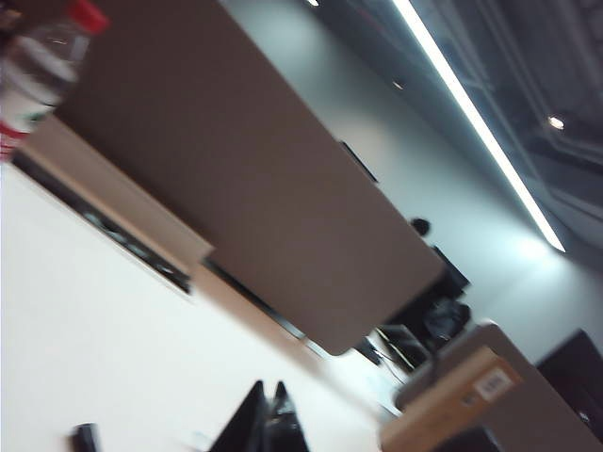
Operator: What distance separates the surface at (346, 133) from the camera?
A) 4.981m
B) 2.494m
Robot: A) 4.981m
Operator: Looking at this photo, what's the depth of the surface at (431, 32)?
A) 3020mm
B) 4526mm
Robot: B) 4526mm
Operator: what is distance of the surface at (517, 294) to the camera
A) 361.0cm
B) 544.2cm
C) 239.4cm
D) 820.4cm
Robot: B) 544.2cm
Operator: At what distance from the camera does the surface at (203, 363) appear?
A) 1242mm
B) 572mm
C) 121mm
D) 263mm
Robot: B) 572mm
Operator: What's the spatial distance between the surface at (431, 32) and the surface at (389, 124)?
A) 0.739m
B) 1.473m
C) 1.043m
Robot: C) 1.043m
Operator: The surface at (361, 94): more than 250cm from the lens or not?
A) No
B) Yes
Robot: B) Yes
